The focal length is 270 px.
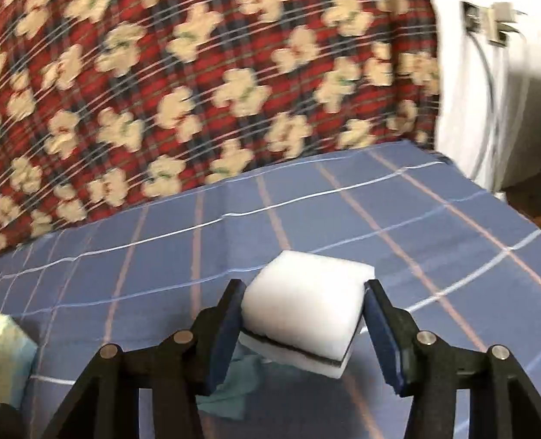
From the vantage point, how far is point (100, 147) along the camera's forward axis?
32.9 cm

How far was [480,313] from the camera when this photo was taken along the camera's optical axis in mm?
136

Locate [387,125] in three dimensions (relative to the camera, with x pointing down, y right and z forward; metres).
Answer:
(-0.164, 0.200, 0.410)

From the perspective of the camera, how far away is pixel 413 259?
197 millimetres

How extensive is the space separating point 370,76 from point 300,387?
42.0cm

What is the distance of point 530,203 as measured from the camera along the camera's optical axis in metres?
0.493

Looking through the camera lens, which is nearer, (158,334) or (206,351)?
(206,351)

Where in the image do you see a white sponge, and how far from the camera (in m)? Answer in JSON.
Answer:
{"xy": [306, 310], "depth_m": 0.102}

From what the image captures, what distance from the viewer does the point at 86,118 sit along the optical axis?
29.6cm

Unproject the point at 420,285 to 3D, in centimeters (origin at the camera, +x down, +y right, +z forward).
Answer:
(5.1, 11.2, 17.4)

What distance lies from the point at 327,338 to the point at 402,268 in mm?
134

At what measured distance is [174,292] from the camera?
220 millimetres

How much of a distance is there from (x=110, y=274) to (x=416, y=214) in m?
0.338

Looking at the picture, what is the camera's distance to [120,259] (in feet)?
0.905

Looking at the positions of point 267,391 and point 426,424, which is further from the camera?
point 267,391

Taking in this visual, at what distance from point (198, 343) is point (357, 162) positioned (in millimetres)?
351

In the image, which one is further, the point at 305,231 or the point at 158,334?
the point at 305,231

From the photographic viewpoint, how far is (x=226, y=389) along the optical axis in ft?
0.458
